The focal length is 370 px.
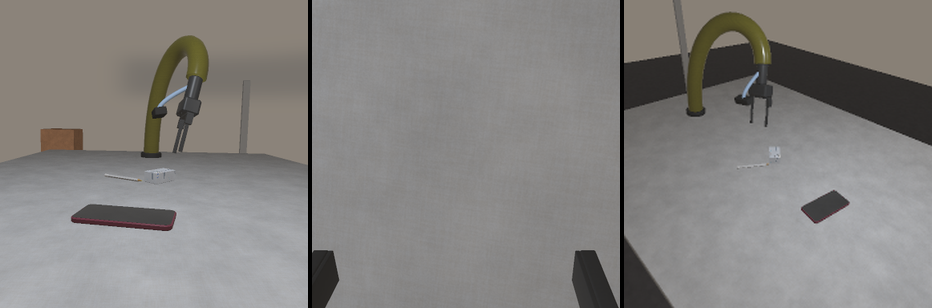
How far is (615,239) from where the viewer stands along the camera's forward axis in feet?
0.527

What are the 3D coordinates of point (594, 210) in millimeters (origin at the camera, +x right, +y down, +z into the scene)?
(56, 24, 161)

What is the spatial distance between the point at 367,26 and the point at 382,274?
4.65 inches

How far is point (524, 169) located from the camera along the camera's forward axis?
16.5 cm

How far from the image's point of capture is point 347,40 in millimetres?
173

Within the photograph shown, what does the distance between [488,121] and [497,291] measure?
8.0 centimetres

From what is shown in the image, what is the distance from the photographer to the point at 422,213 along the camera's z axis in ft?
0.585

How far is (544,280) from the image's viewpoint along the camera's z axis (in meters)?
0.170

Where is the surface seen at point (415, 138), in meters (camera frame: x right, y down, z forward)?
(-0.023, -0.007, 0.173)

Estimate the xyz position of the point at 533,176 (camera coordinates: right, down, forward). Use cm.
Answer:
(3.0, 1.0, 16.4)

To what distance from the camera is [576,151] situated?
6.24 inches

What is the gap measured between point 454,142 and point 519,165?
0.100ft

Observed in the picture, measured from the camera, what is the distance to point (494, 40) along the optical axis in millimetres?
159

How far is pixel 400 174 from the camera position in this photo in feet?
0.583

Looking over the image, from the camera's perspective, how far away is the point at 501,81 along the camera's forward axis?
0.161 m
